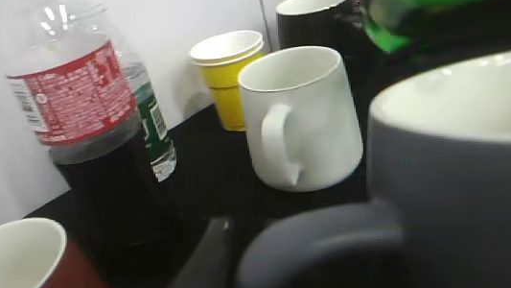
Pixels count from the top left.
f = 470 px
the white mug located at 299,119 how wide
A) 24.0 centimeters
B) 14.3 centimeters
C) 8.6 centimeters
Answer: C
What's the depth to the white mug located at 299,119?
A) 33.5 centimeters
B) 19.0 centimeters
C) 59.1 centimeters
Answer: A
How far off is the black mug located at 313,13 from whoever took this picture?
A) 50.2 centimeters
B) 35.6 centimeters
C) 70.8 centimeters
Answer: A
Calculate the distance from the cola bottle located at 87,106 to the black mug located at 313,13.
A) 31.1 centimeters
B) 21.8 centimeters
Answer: A
